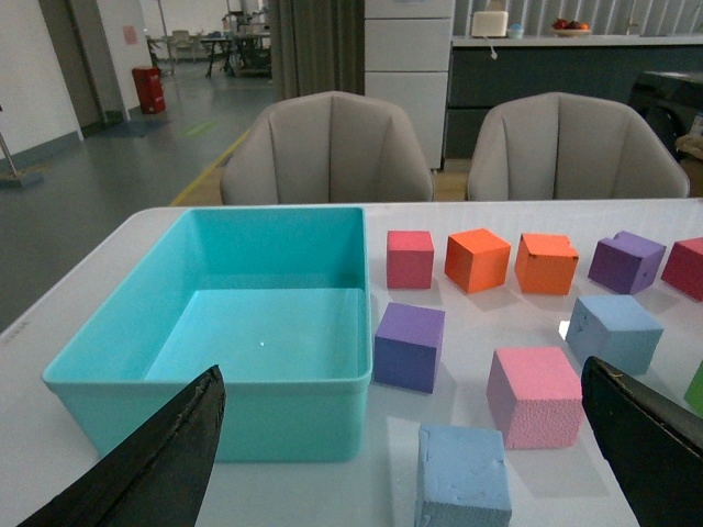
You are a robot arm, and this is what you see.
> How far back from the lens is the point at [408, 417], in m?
0.409 m
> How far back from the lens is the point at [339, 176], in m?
1.066 m
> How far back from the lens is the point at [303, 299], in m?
0.577 m
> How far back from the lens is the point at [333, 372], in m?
0.458 m
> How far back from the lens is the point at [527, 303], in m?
0.565 m
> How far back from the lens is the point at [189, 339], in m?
0.507 m
